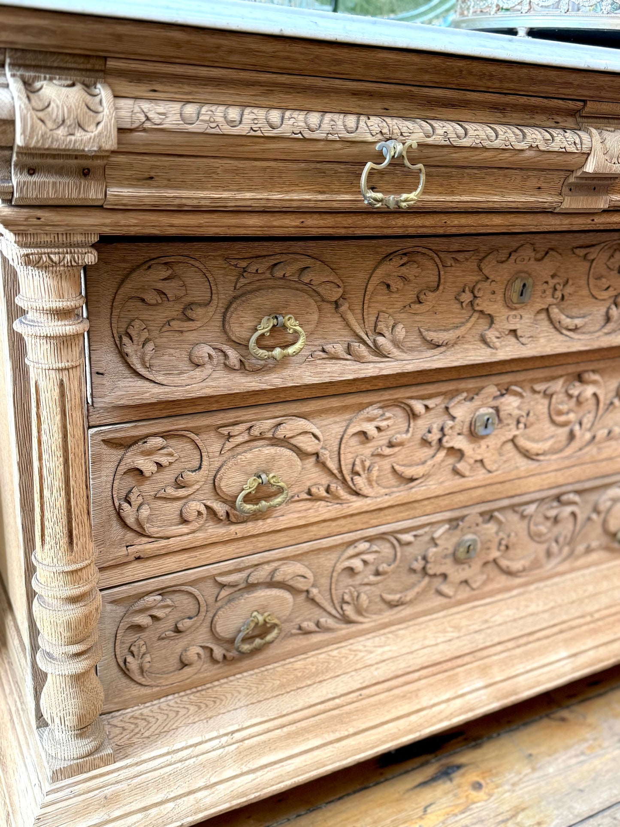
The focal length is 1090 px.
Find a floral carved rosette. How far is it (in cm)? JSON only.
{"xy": [469, 566], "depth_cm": 170.7}
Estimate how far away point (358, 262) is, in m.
1.395
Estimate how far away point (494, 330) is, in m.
1.544
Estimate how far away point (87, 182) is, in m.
1.131
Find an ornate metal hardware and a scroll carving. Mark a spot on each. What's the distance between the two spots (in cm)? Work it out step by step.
Ornate metal hardware: at (388, 156), depth ~ 121.4 cm
Scroll carving: at (340, 127), depth ~ 119.9 cm
Difference across the image ~ 6.0 cm
Depth difference = 121.4 - 119.9 = 1.5 cm
Distance = sqrt(difference across the image**2 + depth difference**2) = sqrt(6.0**2 + 1.5**2) = 6.2 cm
